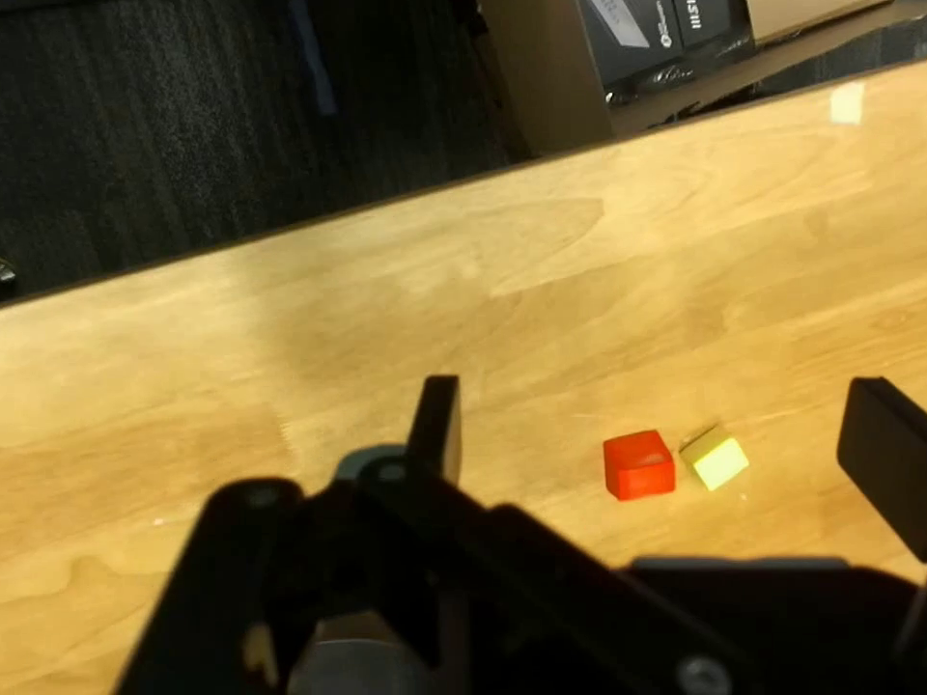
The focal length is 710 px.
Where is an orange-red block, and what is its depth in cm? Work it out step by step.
Pixel: (637, 455)
Edges: (604, 471), (672, 458)
Size in the image = √((672 - 604)² + (471 - 458)²) = 69 px
True size ≈ 4.7 cm
Distance from the camera = focal length · true size / size in the image = 710 · 4.7 / 69 = 48.4 cm
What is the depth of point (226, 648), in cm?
7.9
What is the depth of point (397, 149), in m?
1.125
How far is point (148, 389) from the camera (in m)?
0.401
